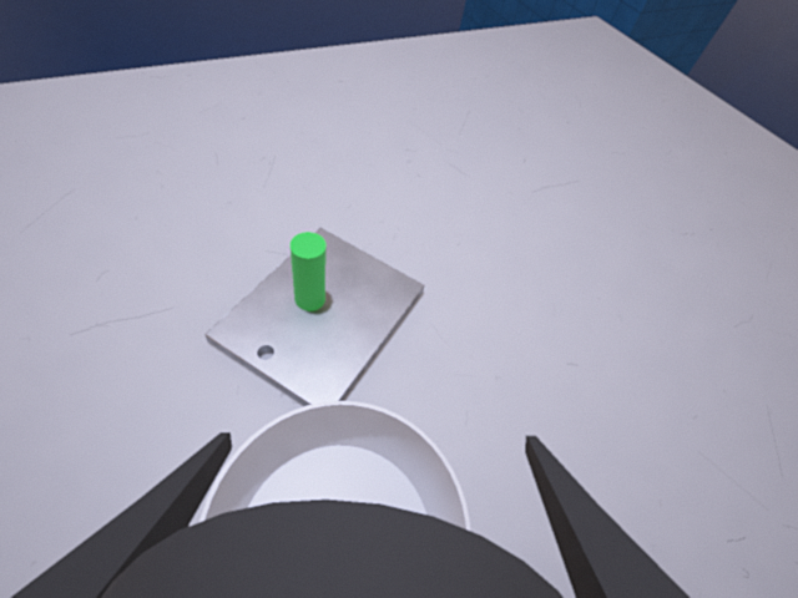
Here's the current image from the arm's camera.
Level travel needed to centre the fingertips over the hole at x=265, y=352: 4in
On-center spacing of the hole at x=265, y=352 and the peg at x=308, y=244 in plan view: 2in
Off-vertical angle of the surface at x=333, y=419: 6°
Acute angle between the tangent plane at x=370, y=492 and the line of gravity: 90°
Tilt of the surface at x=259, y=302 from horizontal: 0°
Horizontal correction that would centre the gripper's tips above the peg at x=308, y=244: 6in
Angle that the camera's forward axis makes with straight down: 37°
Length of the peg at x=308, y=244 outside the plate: 2in
